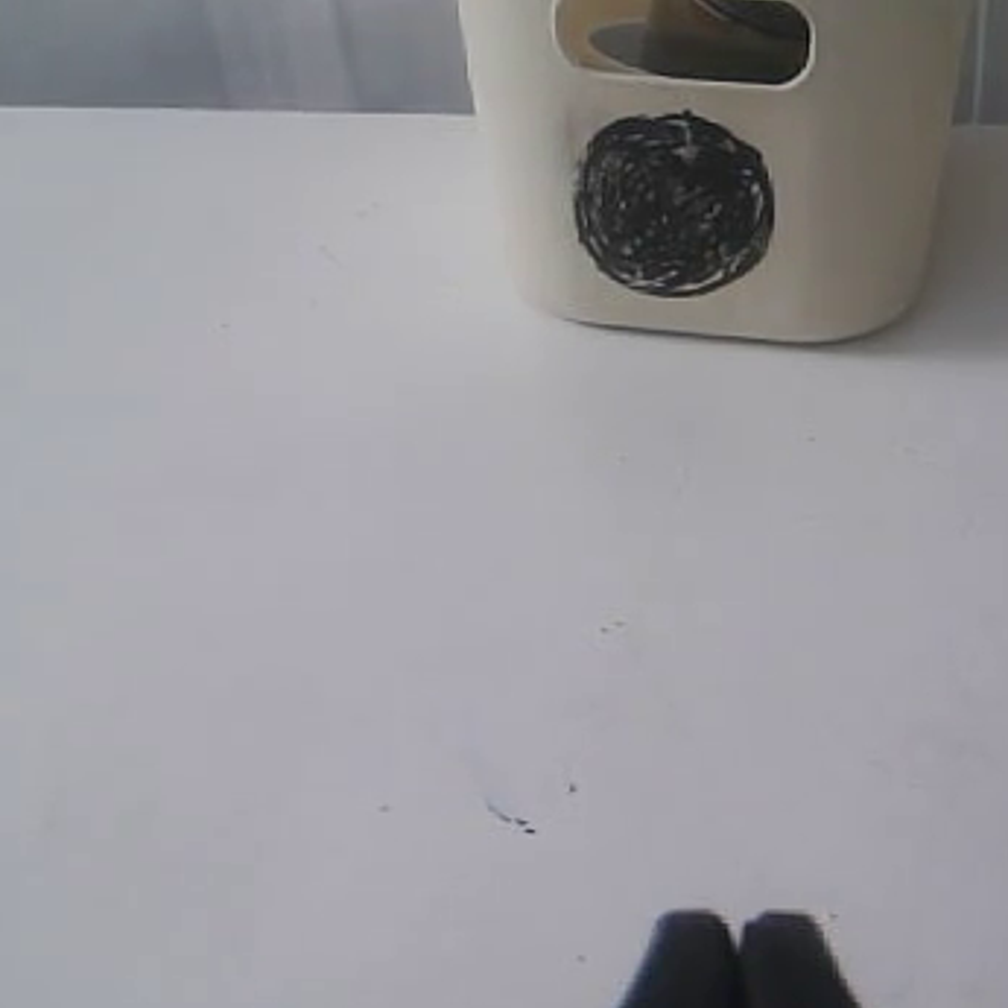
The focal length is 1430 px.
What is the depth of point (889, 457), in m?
0.455
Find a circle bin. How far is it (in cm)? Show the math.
Position in the image: (726, 203)
Opposite edges: (495, 169), (939, 169)
Size in the image = 939 - 495 = 444 px
Physical size ≈ 14.7 cm
Depth = focal length · physical size / size in the image = 1430 · 14.7 / 444 = 47.3 cm
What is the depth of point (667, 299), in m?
0.491
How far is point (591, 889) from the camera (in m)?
0.311
